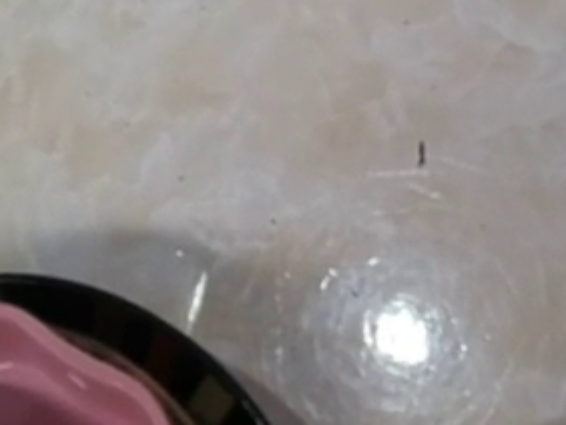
The z-distance from the camera to pixel (239,25) is 35.5 centimeters.
The z-distance from the camera to pixel (482,323) is 29.7 centimeters.
The z-distance from the camera to pixel (438,197) is 31.4 centimeters.
The z-distance from the camera to pixel (259,33) is 35.1 centimeters.
The z-distance from the camera to pixel (380,243) is 31.5 centimeters.
The z-distance from the camera to pixel (526,309) is 29.5 centimeters.
The z-distance from the camera to pixel (43,47) is 37.9 centimeters.
Pixel (380,243) lies at a distance from pixel (438,197) of about 2.3 centimeters.
